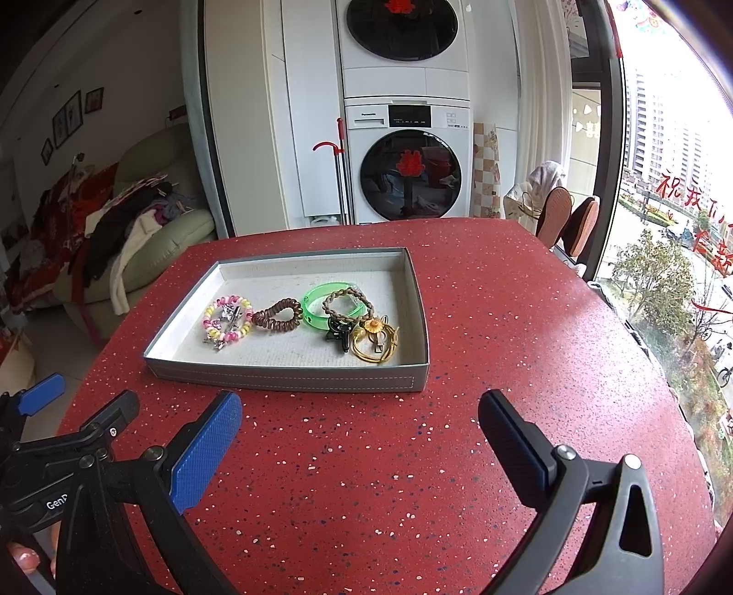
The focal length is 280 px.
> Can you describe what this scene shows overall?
A shallow tray holding several bracelets and hair ties sits on a table inside a home, with the dark jaws of a gripper in the foreground. Behind the table are two stacked front-loading machines, with a sofa covered in clothes to the left. A large window on the right looks out on trees and tall buildings.
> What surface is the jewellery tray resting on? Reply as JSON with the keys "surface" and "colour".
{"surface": "speckled tabletop", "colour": "red"}
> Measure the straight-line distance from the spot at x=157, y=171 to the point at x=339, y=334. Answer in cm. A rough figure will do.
166cm
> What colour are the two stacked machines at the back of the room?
White with dark round doors
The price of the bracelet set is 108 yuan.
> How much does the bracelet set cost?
108 yuan
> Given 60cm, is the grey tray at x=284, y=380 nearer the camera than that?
Yes
